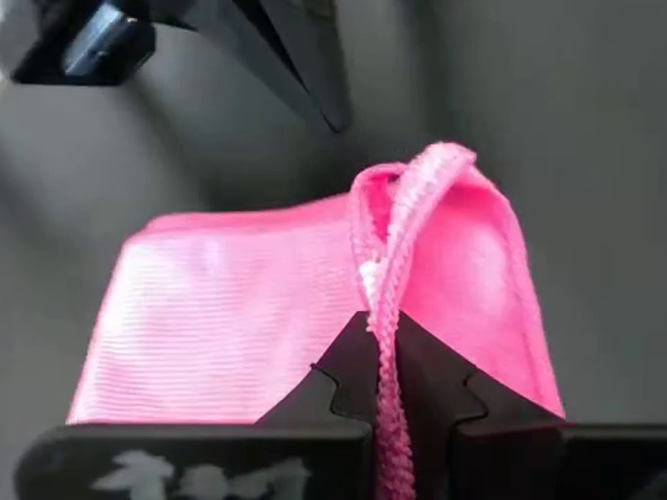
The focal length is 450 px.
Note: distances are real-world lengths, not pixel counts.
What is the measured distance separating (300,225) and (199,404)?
2.73 inches

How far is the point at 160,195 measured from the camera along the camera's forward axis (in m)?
0.220

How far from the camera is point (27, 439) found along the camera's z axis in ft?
0.578

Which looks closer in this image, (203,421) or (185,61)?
(203,421)

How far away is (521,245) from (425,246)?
0.033m

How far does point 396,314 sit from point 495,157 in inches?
3.61

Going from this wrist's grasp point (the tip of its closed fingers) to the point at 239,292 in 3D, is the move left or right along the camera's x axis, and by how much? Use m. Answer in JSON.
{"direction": "left", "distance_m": 0.044}

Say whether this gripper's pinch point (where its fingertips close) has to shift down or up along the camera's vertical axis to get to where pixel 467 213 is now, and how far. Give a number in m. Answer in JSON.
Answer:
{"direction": "up", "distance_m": 0.030}

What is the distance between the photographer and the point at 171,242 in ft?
0.577

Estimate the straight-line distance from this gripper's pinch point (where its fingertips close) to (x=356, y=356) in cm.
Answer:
3.1

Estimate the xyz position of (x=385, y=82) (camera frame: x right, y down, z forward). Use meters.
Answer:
(0.023, -0.075, 0.203)

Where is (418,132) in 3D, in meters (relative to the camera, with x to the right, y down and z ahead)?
(0.034, -0.047, 0.182)

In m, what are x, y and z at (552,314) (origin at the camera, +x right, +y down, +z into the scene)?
(0.063, 0.019, 0.130)

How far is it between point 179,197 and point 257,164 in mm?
41

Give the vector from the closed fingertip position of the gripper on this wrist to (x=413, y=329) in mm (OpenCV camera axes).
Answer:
(5, -3, -18)

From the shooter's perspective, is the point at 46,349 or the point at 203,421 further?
the point at 46,349

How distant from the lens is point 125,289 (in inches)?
6.68

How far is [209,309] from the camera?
0.516ft

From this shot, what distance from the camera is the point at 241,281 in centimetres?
16.0

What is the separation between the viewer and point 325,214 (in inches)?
6.58

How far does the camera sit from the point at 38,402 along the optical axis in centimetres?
18.3

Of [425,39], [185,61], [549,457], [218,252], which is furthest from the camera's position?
[185,61]

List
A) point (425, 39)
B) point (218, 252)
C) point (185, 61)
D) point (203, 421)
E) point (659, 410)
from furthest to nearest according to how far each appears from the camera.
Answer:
point (185, 61) → point (425, 39) → point (218, 252) → point (203, 421) → point (659, 410)

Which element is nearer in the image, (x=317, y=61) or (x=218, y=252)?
(x=317, y=61)

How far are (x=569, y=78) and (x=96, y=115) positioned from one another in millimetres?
262

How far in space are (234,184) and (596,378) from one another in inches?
6.21

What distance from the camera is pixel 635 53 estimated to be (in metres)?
0.164
